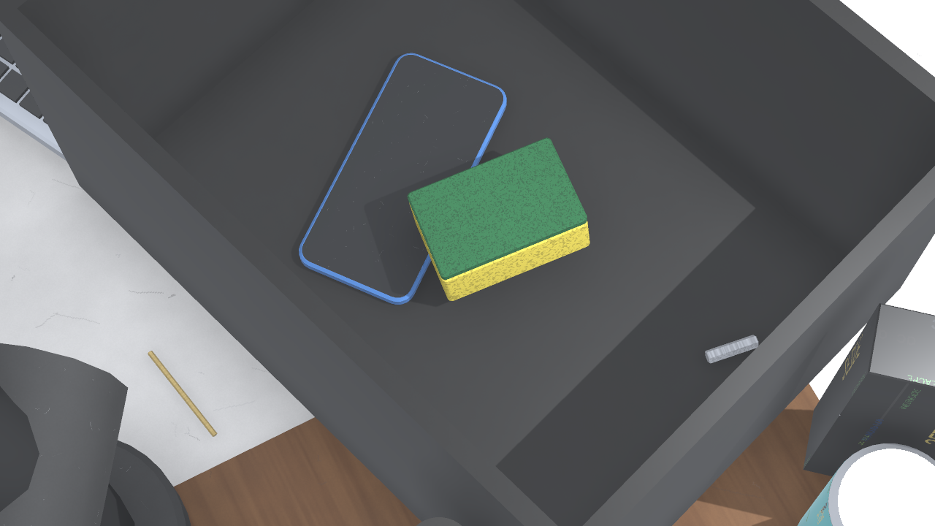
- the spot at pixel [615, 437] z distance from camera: 103.2cm
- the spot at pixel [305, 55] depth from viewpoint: 112.2cm
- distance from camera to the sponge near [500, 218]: 102.5cm
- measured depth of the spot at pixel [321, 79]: 111.6cm
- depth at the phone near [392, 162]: 108.6cm
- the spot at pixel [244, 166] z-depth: 109.5cm
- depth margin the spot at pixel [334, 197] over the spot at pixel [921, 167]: 15.6cm
